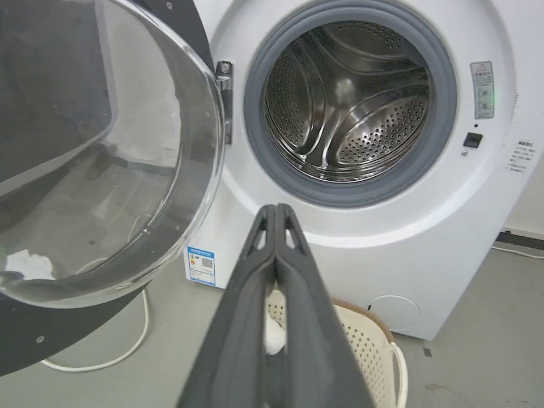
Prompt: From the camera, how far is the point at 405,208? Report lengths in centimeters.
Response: 48.8 centimeters

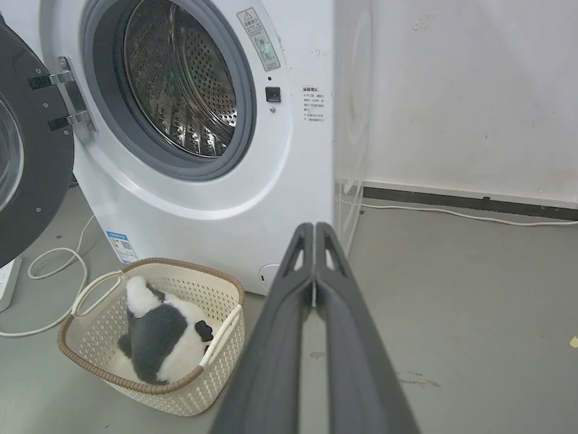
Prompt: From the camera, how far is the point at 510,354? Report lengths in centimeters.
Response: 55.8 centimeters

